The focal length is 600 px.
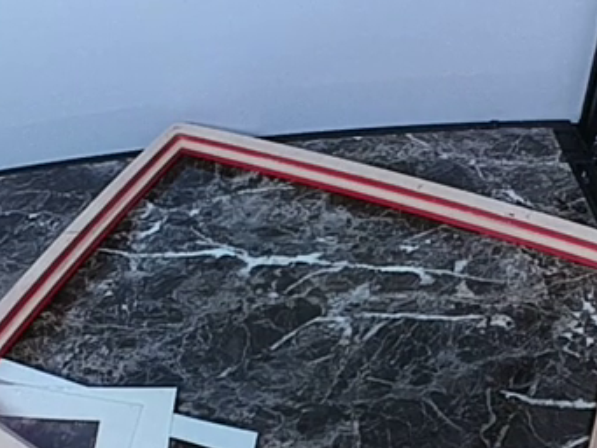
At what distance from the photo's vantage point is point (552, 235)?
42.6 centimetres

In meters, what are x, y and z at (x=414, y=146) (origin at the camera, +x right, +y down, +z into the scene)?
(0.104, -0.071, 0.535)

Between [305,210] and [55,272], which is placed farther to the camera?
[305,210]

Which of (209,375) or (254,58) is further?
(254,58)

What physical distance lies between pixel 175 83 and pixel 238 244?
7.04 inches

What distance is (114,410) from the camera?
0.368 m

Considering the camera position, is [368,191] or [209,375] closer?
[209,375]

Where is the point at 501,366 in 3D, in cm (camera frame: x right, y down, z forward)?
(13.3, 9.2, 36.8)

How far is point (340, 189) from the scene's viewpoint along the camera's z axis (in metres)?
0.495

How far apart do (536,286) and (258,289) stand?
0.204 m

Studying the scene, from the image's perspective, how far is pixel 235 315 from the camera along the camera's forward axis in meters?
0.419

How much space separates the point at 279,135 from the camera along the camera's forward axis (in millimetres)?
585

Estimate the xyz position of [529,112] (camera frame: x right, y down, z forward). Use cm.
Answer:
(23.3, -11.5, 57.3)

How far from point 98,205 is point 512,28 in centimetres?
39.8

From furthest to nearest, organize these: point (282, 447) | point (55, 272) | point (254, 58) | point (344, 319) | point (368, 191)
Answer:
point (254, 58) > point (368, 191) > point (55, 272) > point (344, 319) > point (282, 447)

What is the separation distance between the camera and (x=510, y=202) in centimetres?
47.4

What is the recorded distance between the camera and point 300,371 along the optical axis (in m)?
0.382

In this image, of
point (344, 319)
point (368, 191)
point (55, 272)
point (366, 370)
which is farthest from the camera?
point (368, 191)

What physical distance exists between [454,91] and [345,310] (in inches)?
10.39

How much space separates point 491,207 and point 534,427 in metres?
0.177

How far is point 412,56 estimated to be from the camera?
0.531 meters

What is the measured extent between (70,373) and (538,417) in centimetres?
31.9

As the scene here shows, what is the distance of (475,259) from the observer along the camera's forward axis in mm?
434
